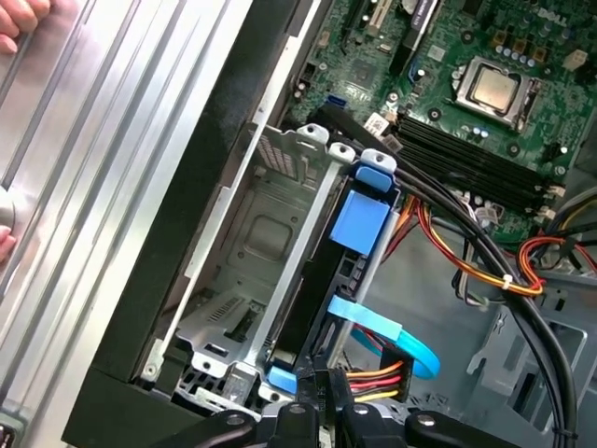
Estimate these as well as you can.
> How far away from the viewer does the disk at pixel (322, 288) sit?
The camera is 7.1 inches from the disk at pixel (322, 288).
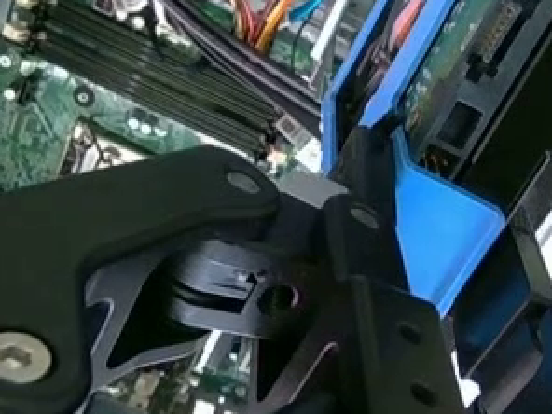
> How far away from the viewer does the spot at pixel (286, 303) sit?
The camera is 4.4 inches from the spot at pixel (286, 303).
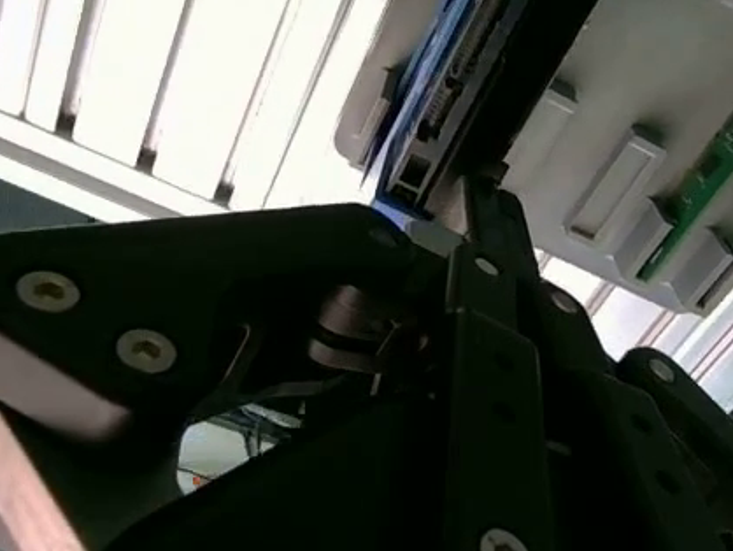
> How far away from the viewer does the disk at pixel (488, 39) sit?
The camera is 6.0 inches from the disk at pixel (488, 39).
